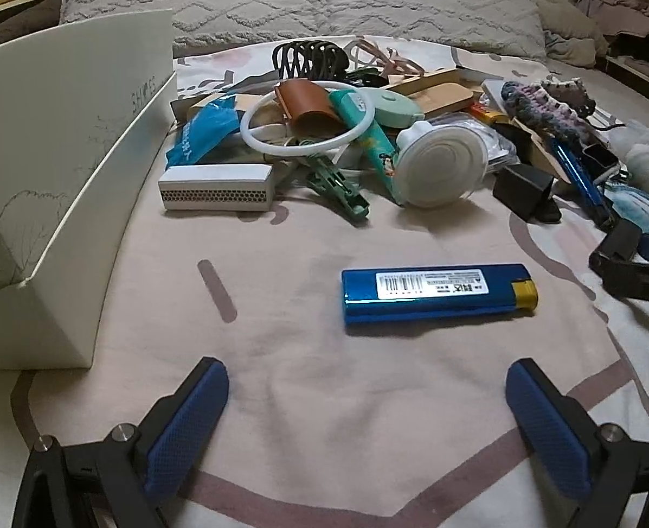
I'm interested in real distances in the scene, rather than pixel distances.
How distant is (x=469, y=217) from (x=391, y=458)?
0.133 metres

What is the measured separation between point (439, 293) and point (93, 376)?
0.455 feet

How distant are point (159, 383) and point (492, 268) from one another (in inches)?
5.37

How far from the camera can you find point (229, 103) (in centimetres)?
20.0

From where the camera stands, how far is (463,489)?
2.90 inches

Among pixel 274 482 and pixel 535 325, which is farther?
pixel 535 325

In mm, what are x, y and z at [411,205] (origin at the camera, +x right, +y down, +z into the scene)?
(48, -32, 178)

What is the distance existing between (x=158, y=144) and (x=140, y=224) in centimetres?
10.2

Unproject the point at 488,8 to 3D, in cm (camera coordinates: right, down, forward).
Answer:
(40.7, -68.4, 60.6)

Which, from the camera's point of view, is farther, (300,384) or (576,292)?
(576,292)

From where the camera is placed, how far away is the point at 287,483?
3.11 inches

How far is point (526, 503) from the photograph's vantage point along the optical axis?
2.59 inches

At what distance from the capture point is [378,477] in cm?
8.0

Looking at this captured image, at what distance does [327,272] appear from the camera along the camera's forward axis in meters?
0.139

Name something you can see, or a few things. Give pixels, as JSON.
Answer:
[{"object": "white shoe box", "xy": [43, 166]}]

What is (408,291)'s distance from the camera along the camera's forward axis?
12.1cm

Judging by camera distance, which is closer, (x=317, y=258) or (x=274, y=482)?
(x=274, y=482)

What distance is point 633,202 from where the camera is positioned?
16.0cm
